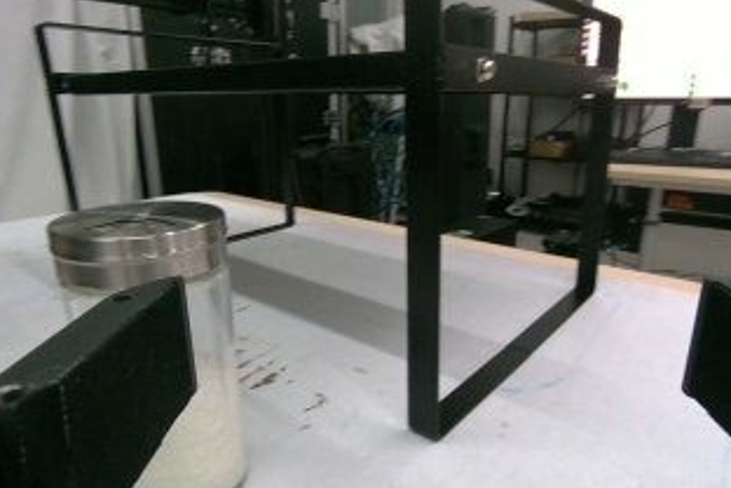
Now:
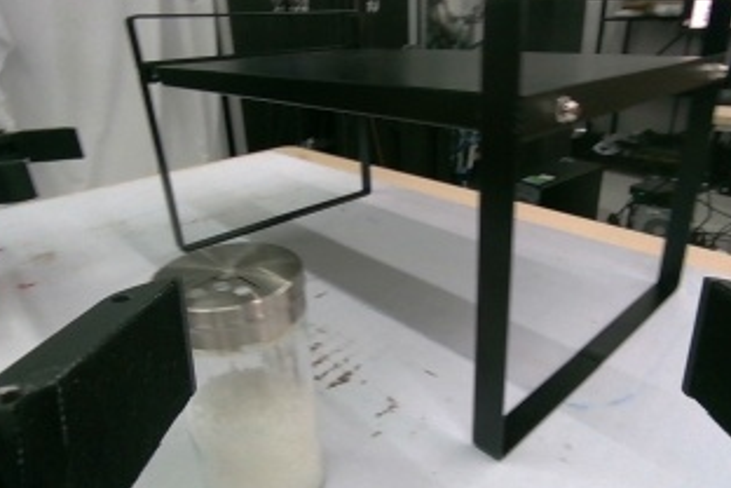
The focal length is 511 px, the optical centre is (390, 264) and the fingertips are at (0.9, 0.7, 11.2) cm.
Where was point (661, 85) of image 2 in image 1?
[566, 78]
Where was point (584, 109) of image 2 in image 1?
[500, 72]
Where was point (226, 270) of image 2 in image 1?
[139, 215]
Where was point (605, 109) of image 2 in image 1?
[518, 85]
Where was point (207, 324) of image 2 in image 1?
[114, 256]
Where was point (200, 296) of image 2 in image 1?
[108, 231]
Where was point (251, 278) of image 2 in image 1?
[167, 219]
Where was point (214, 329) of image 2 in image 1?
[122, 262]
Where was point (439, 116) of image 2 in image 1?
[363, 80]
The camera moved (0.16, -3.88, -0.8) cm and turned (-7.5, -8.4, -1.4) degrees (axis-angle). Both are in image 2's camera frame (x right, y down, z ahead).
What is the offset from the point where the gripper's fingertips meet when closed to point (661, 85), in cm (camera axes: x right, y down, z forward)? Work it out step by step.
Match in image 1: (566, 78)
Lens distortion: small
Without the rotation = (566, 78) rotated by (7.5, 8.4, 1.4) degrees = (675, -12)
Disparity in y = -12 − 85 = -97 px
Pixels from centre = -12 − 264 = -276 px
Depth = (focal length × move down − pixels from centre × move ahead) / disparity = (511 × (-3.88) − (-276) × (-0.8)) / (-97) = (-1982.68 − 220.8) / (-97) = -2203.48 / (-97) = 22.7 cm
Right of the camera ≈ 12.2 cm
Down from the camera ≈ -8.0 cm
From the fingertips = (right, down, depth) − fingertips = (12.2, -8.0, 22.7) − (0.9, 0.7, 11.2) = (11.3, -8.7, 11.5) cm
Would the fingertips close on that exact spot? no
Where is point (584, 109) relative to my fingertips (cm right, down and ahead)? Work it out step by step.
Match in image 1: (500, 72)
Lens distortion: small
Without the rotation = (500, 72) rotated by (7.5, 8.4, 1.4) degrees = (598, -16)
Disparity in y = -16 − 109 = -125 px
Pixels from centre = -16 − 264 = -280 px
Depth = (focal length × move down − pixels from centre × move ahead) / disparity = (511 × (-3.88) − (-280) × (-0.8)) / (-125) = (-1982.68 − 224) / (-125) = -2206.68 / (-125) = 17.7 cm
Right of the camera = (x − centre x) × depth / focal length = (584 − 390) × 17.7 / 511 = 6.7 cm
Down from the camera = (y − centre y) × depth / focal length = (109 − 264) × 17.7 / 511 = -5.4 cm
From the fingertips = (right, down, depth) − fingertips = (6.7, -5.4, 17.7) − (0.9, 0.7, 11.2) = (5.8, -6.1, 6.5) cm
Would the fingertips close on that exact spot? no
